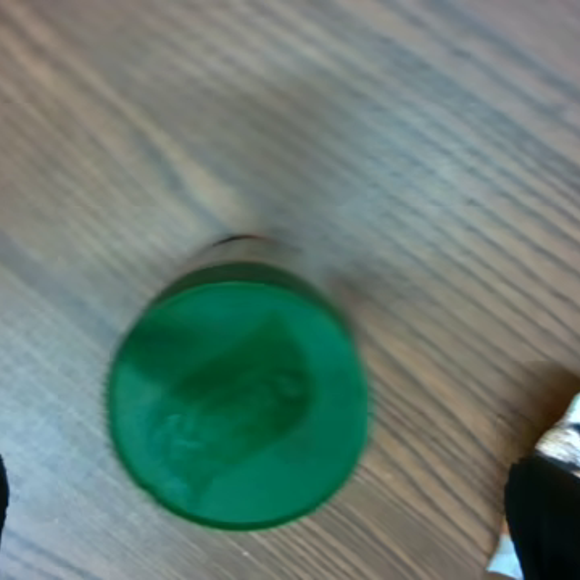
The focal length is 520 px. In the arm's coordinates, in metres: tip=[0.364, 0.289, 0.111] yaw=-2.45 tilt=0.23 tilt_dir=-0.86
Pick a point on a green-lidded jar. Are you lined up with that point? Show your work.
Green-lidded jar: pixel (237, 384)
Where the gripper would land: (260, 413)
Gap right in the picture ~ -0.004 m
Gap up in the picture ~ 0.007 m
Picture right, in the arm's axes = (cos(yaw), sin(yaw)) = (cos(-2.45), sin(-2.45)) = (-0.770, -0.638)
Picture up, in the arm's axes = (-sin(yaw), cos(yaw)) = (0.638, -0.770)
Move = gap right * picture right + gap up * picture up = -0.004 * (-0.770, -0.638) + 0.007 * (0.638, -0.770) = (0.008, -0.003) m
New position = tip + move = (0.364, 0.289) + (0.008, -0.003) = (0.372, 0.286) m
Distance to move = sqrt(0.008**2 + (-0.003)**2) = 0.009 m
Lined up (within 0.02 m)? 0.009 < 0.02, so yes
